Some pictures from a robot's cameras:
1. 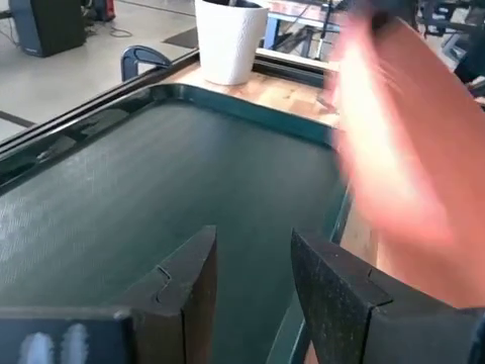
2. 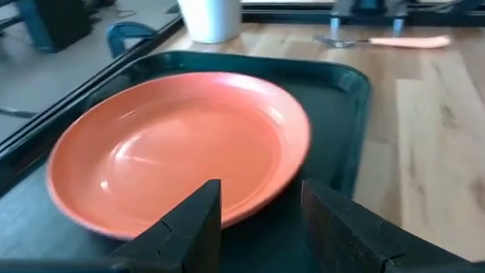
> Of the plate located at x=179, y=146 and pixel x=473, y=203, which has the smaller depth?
pixel x=473, y=203
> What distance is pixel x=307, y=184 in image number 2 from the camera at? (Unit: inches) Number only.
4
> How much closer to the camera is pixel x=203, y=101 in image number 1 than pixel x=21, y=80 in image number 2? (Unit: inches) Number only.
93
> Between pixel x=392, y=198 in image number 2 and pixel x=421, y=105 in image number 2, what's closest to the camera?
pixel x=392, y=198 in image number 2
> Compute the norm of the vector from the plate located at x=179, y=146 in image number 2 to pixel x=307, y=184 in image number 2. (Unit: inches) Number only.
10
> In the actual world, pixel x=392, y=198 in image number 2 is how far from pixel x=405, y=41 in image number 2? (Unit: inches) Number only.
13
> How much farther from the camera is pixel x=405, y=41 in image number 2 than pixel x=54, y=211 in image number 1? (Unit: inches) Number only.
8
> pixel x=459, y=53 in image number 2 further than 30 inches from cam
no
